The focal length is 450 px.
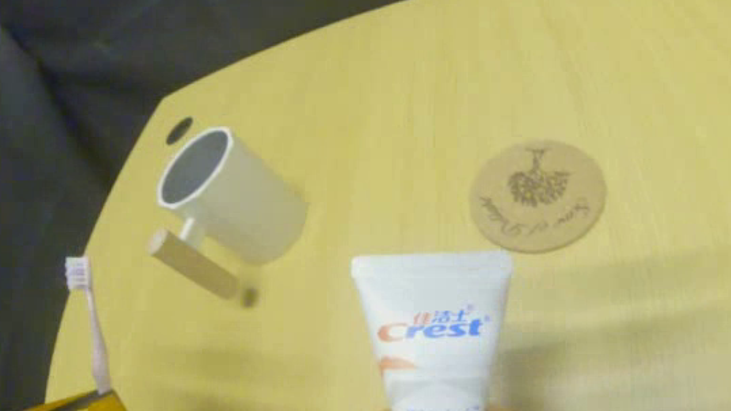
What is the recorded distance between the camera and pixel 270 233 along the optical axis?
0.336m

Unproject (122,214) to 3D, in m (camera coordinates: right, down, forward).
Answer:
(-0.356, 0.011, 0.568)

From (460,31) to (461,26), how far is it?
13mm

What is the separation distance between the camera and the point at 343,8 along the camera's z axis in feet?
2.154

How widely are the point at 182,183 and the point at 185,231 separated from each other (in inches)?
2.48

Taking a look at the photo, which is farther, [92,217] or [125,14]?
[92,217]

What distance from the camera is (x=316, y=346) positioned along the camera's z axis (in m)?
0.286

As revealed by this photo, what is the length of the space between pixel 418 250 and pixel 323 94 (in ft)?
0.913

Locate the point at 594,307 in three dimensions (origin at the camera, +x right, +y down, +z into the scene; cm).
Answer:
(12.8, 6.5, 21.6)

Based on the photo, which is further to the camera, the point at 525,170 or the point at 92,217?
the point at 92,217

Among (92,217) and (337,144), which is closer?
(337,144)

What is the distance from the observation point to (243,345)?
0.316 m

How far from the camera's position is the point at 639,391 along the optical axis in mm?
175

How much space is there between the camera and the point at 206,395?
0.303 metres

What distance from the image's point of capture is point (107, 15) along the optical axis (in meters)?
0.694

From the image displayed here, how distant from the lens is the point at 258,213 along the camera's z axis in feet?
1.046

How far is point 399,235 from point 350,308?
69 millimetres
